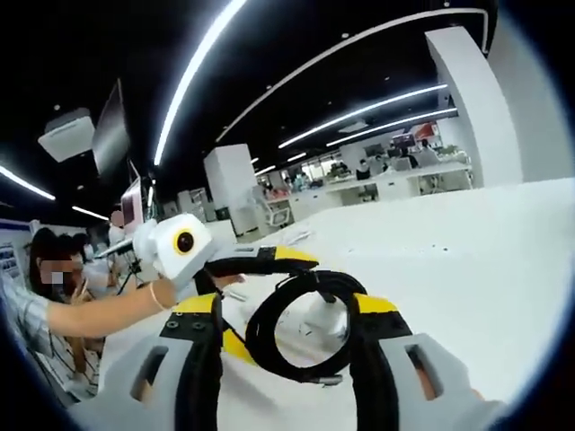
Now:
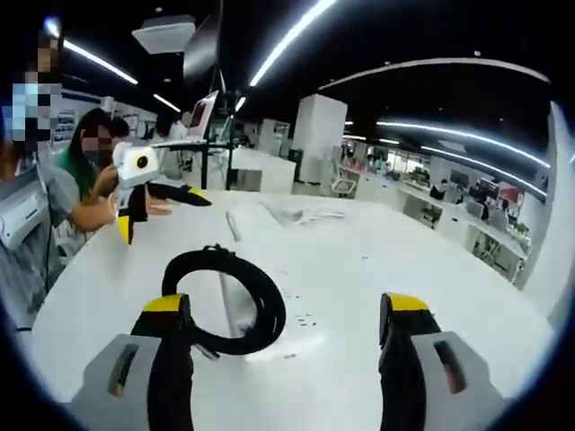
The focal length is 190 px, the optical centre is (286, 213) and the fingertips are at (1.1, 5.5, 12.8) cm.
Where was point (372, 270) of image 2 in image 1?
[366, 253]
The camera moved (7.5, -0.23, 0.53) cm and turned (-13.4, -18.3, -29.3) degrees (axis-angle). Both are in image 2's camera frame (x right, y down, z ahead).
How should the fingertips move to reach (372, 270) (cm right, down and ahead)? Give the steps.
Match in image 1: (366, 253)
Lens distortion: too large to triangulate
Depth ≈ 33.6 cm
Right of the camera ≈ 16.9 cm
Down from the camera ≈ 11.4 cm
Offset = (right, down, depth) - fingertips = (16.9, 11.4, 33.6) - (1.1, 5.5, 12.8) = (15.8, 5.9, 20.8) cm
Between the fingers? no
